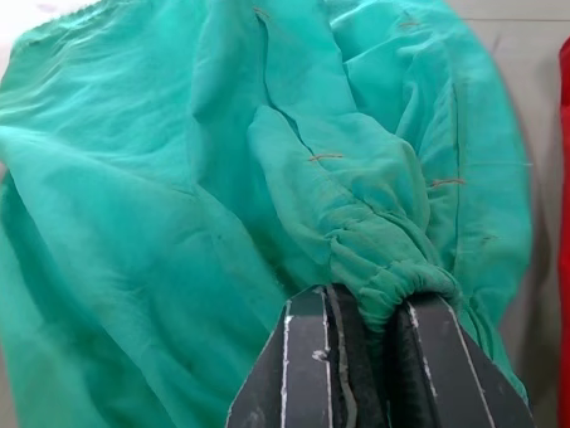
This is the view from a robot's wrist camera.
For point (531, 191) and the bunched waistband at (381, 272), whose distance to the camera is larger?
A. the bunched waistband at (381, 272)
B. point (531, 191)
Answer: B
